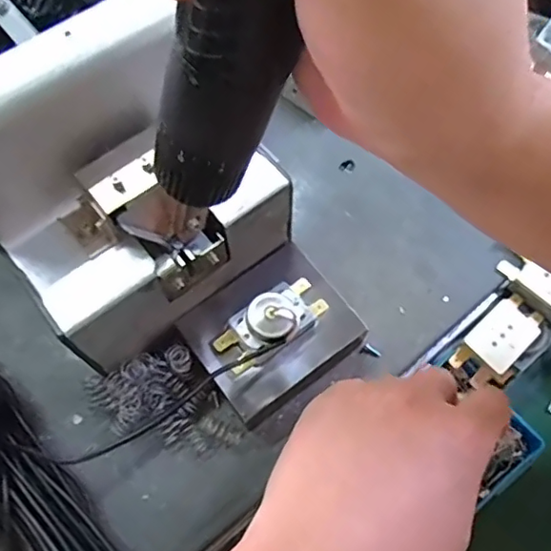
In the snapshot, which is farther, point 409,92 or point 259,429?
point 259,429

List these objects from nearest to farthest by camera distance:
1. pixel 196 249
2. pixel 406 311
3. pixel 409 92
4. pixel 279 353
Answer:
pixel 409 92, pixel 196 249, pixel 279 353, pixel 406 311

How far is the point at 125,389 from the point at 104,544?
2.88 inches

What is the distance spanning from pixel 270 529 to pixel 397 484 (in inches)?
1.90

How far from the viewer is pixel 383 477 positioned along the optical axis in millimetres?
206

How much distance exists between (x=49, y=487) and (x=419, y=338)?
208mm

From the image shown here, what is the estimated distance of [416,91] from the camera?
5.11 inches

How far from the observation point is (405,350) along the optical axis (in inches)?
12.61

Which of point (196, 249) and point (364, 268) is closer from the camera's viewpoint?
point (196, 249)

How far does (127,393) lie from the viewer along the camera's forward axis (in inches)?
11.58

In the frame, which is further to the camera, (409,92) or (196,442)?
(196,442)

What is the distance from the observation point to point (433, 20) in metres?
0.115

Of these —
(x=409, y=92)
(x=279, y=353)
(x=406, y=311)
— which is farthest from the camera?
(x=406, y=311)

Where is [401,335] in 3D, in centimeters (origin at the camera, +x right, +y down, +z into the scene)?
(7.2, 3.4, 32.3)

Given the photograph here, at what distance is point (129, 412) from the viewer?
29.1cm

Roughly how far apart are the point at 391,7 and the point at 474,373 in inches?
9.85

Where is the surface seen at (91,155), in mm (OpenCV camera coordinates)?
(-83, -54, 257)

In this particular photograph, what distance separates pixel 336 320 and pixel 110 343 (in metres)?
0.116

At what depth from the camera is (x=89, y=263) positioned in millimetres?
255

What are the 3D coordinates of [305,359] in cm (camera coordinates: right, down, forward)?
(1.5, 4.3, 28.9)

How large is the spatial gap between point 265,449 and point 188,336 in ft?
0.237

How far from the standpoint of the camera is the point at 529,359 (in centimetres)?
33.1

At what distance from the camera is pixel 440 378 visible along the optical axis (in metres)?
0.255
